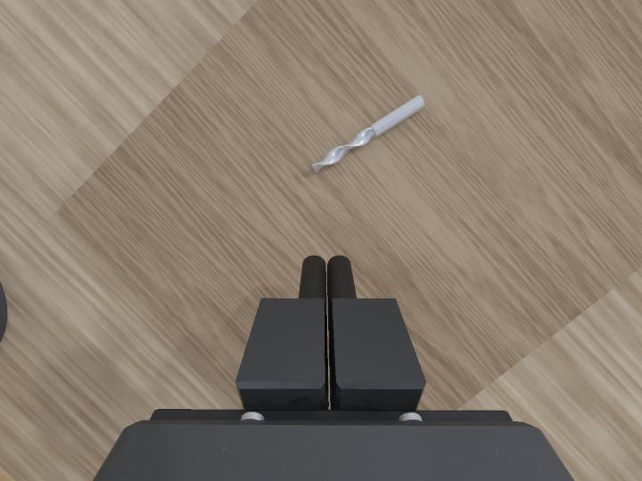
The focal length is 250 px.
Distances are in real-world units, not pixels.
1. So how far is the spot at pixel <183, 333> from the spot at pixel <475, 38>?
241 millimeters.
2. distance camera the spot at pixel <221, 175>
149 millimeters.
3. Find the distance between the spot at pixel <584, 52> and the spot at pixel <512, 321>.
152 millimeters.
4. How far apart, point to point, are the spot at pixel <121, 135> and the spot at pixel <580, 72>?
264 millimeters.
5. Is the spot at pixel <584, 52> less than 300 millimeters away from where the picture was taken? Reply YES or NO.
YES.
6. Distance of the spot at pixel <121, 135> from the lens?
152 millimeters.
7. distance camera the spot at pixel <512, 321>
148 millimeters.
